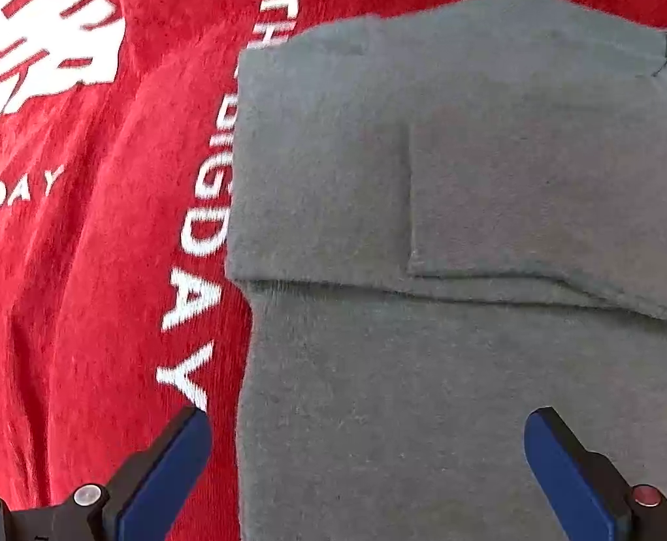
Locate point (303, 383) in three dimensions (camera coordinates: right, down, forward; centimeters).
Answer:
(-1.4, 5.2, 18.0)

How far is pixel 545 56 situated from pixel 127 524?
0.984ft

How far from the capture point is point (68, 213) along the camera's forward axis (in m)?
0.273

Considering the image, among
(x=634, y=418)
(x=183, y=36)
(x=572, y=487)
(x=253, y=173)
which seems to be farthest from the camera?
(x=183, y=36)

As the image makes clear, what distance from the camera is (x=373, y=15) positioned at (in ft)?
0.807

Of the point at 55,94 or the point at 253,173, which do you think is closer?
the point at 253,173

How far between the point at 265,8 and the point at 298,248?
22.7 centimetres

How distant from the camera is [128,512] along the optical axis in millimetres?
63

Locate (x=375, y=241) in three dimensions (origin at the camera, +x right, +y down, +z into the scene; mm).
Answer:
(20, -14, 189)

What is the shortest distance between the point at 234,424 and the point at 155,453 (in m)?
0.106

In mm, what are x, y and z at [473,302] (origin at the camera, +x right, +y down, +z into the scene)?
(64, 14, 177)

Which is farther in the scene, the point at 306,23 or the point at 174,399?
the point at 306,23

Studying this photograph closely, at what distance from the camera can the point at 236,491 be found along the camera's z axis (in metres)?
0.176

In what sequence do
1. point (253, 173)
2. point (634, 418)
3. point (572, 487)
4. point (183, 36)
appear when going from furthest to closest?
1. point (183, 36)
2. point (253, 173)
3. point (634, 418)
4. point (572, 487)

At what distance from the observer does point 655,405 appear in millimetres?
144

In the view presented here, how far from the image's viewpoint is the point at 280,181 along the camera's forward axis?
20.5 centimetres

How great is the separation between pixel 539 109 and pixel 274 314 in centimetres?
18.4

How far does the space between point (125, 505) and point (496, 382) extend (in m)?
0.153

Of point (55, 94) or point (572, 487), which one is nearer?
point (572, 487)

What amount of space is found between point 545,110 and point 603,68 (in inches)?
3.00

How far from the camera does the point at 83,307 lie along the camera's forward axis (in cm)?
23.6

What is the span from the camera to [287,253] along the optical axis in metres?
0.191

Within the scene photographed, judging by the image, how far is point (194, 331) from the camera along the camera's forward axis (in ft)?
0.671
